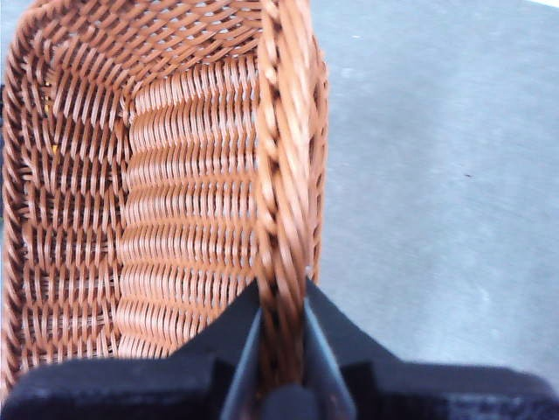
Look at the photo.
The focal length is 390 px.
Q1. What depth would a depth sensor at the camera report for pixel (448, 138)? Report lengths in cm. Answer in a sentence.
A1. Pixel (448, 138) has a depth from the camera of 47.3 cm.

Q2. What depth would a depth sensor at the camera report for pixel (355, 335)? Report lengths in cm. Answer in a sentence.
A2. Pixel (355, 335) has a depth from the camera of 9.2 cm.

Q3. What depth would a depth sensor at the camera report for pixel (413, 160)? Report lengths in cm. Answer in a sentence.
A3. Pixel (413, 160) has a depth from the camera of 46.3 cm.

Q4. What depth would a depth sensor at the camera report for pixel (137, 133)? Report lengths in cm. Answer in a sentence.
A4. Pixel (137, 133) has a depth from the camera of 25.4 cm.

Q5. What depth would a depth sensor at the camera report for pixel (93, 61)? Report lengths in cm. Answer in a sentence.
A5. Pixel (93, 61) has a depth from the camera of 23.3 cm.

